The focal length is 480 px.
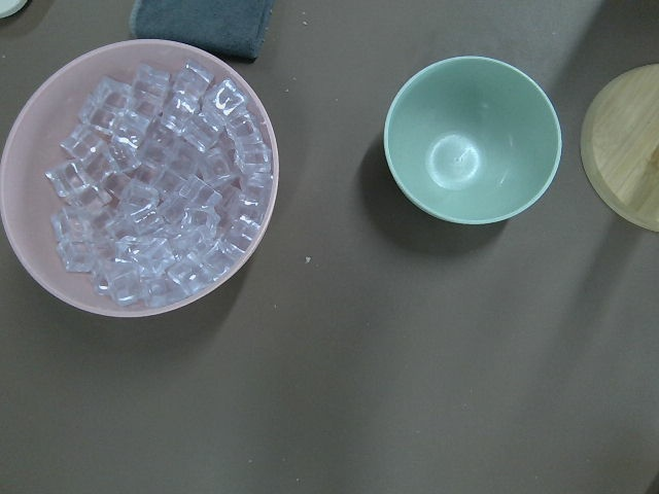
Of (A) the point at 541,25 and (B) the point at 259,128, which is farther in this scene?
(A) the point at 541,25

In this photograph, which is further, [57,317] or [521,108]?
[57,317]

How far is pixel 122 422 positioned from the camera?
0.397 m

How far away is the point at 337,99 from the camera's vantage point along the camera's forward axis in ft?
1.417

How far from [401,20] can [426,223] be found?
193 mm

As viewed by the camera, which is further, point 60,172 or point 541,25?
point 541,25

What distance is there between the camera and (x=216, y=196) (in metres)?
0.376

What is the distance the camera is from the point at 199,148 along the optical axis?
14.82 inches

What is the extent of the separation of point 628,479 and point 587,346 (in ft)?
0.349

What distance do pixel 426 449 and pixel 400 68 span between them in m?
0.330

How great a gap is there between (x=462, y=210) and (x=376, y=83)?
14.3 cm

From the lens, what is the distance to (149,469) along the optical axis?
0.390 metres

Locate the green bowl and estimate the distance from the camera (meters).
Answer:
(473,140), 0.409 meters

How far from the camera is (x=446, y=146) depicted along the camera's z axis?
410 millimetres

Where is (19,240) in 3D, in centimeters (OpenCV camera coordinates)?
(-21.6, -0.4, 33.0)

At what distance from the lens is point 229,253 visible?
33.3 cm

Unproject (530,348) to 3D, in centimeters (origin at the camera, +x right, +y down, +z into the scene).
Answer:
(16.5, 8.5, 39.2)

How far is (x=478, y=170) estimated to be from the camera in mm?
405
